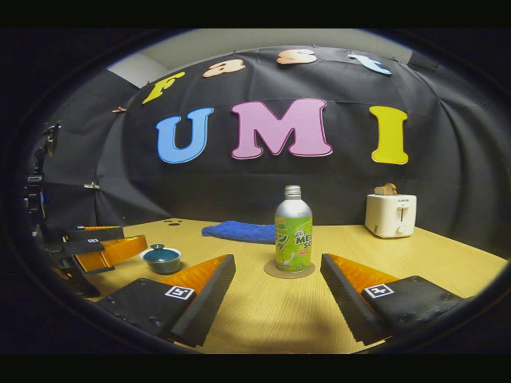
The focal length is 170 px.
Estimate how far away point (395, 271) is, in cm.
24.4
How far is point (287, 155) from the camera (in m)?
0.589
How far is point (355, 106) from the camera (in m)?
0.514
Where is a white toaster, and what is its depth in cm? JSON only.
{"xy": [390, 209], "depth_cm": 41.6}
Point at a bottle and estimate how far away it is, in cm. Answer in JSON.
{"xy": [293, 225], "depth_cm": 26.8}
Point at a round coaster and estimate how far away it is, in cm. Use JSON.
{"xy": [274, 272], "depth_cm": 28.9}
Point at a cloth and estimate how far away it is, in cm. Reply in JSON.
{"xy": [234, 230], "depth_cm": 52.1}
